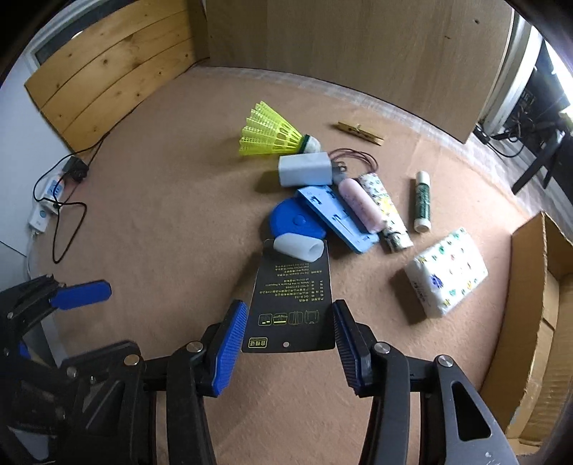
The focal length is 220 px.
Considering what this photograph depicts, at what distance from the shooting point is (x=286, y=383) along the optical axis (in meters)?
0.150

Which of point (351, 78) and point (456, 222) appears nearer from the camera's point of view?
point (456, 222)

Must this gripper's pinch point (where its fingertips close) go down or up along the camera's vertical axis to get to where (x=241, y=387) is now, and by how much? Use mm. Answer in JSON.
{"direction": "down", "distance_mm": 77}

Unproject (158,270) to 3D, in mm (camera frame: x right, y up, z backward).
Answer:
(-128, -22, -193)

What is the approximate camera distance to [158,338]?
0.552 ft

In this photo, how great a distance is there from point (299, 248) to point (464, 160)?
279 millimetres

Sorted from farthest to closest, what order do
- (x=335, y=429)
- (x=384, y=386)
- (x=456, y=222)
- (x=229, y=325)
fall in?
(x=456, y=222) → (x=335, y=429) → (x=229, y=325) → (x=384, y=386)

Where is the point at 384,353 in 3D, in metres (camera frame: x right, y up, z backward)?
(0.037, -0.040, -0.072)

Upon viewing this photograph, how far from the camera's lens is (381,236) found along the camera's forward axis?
18.7 centimetres

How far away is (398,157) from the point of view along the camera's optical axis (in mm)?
220

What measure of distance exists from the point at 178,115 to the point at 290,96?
7.53 inches

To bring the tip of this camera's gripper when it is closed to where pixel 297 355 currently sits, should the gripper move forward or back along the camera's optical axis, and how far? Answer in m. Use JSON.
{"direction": "forward", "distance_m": 0.028}

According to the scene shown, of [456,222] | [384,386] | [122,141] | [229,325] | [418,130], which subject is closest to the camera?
[384,386]

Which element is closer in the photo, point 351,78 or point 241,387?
point 241,387

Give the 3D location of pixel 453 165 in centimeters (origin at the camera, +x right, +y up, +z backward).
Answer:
(21.6, 10.8, -21.3)

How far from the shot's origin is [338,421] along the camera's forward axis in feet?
0.437

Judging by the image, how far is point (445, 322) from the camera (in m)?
0.153

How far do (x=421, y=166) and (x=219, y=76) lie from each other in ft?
1.376

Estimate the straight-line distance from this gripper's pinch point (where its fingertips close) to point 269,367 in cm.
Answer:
6.5

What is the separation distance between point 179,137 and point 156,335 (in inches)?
10.38

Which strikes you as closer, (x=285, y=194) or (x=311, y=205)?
(x=311, y=205)

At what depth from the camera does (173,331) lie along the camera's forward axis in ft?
0.558

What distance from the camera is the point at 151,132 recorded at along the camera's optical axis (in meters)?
0.284

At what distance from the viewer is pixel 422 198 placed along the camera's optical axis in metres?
0.184

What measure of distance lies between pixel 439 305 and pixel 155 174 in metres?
0.339

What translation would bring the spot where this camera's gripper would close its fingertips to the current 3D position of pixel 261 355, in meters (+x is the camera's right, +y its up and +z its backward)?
(-0.022, -0.049, -0.030)

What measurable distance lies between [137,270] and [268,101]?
289mm
